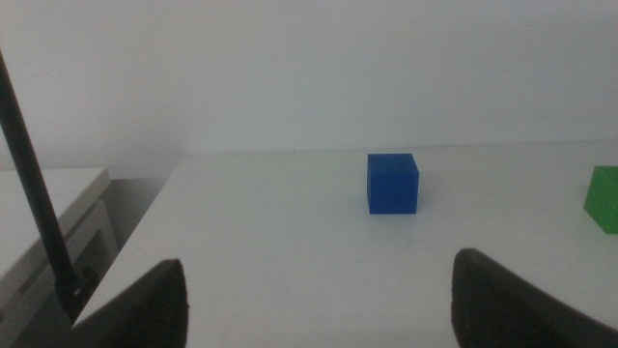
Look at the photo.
(1) How far should I advance the hand so its fingertips are level with the blue cube at pixel (x=393, y=182)? (in centimeters) Return JSON.
Solution: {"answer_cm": 32.7}
(2) Is the blue cube at pixel (x=393, y=182) rightward of where the gripper currently is? Return JSON.
Solution: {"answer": true}
